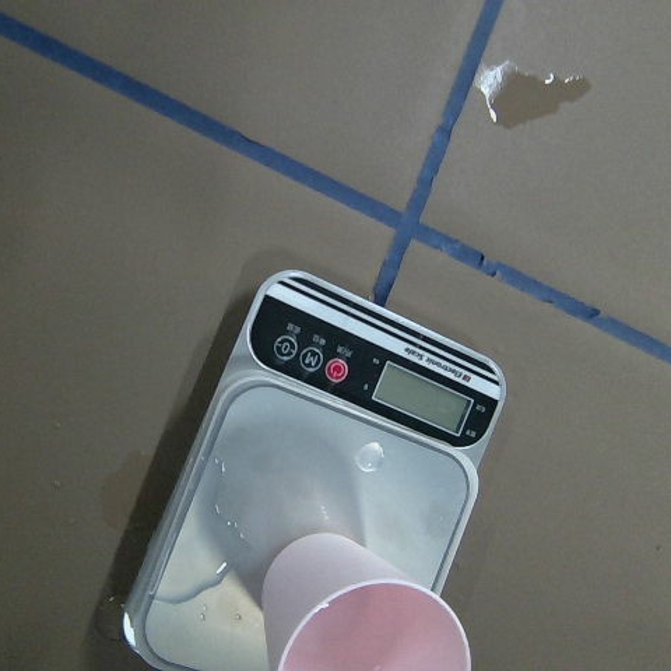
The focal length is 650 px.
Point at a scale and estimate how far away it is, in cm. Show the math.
Pixel: (408, 390)
Edges: (190, 452), (451, 563)
Apparent size = sqrt((451 - 190)**2 + (563 - 452)**2) = 284 px
Actual size ~ 17.2 cm
Distance from the camera = focal length * actual size / apparent size = 650 * 17.2 / 284 = 39.4 cm
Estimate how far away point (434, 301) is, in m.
0.396
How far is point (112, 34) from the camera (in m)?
0.344
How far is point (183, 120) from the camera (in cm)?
35.5
